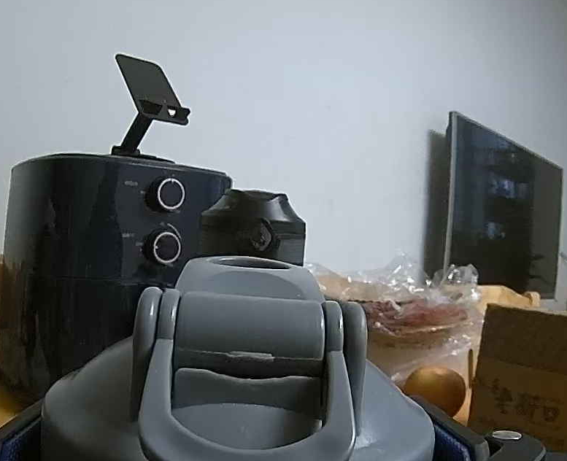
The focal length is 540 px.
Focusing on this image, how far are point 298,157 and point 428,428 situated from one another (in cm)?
123.4

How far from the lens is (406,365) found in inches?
26.87

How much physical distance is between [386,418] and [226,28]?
3.890 feet

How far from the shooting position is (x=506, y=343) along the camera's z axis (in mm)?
544

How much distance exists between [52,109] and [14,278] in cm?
45.7

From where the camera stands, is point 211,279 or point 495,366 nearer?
point 211,279

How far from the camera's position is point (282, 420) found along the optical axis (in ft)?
0.286

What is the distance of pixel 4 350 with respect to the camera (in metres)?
0.602

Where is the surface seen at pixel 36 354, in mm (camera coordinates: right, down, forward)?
(-272, 135, 546)

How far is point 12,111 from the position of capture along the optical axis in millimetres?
874

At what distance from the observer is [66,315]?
53.7cm

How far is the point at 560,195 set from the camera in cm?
218.5

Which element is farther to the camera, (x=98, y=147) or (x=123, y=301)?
(x=98, y=147)

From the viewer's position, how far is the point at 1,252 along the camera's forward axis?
0.863m

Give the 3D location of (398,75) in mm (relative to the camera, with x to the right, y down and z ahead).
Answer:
(350, -467, 1566)

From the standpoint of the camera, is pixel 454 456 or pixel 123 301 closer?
pixel 454 456

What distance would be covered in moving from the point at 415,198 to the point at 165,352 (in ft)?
5.295
